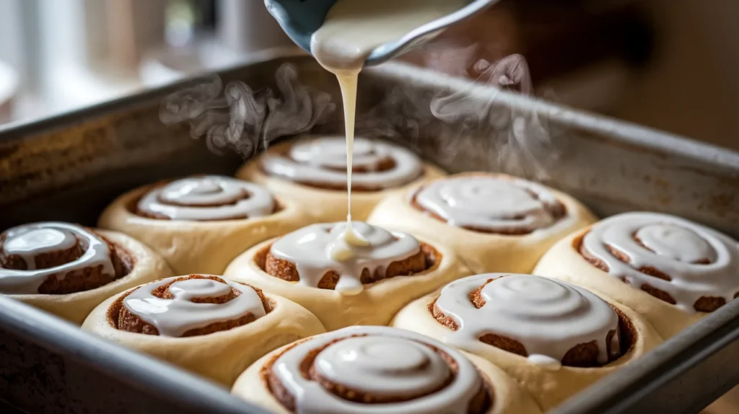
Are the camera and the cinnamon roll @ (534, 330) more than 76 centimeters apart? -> No.
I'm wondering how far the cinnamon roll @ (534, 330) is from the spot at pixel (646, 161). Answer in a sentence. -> distance from the spot at pixel (646, 161) to the cinnamon roll @ (534, 330) is roughly 15.1 centimeters
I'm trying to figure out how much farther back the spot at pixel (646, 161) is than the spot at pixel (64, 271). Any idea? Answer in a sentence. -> The spot at pixel (646, 161) is farther from the camera than the spot at pixel (64, 271) by 8.3 centimeters.
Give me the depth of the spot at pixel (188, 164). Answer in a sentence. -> Measured from the camera, the spot at pixel (188, 164) is 62.8 centimeters away.
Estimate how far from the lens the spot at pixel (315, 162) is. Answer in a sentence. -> The spot at pixel (315, 162) sits 62.0 centimeters from the camera.
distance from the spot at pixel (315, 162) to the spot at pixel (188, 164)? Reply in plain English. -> Straight-line distance, the spot at pixel (315, 162) to the spot at pixel (188, 164): 5.9 centimeters.
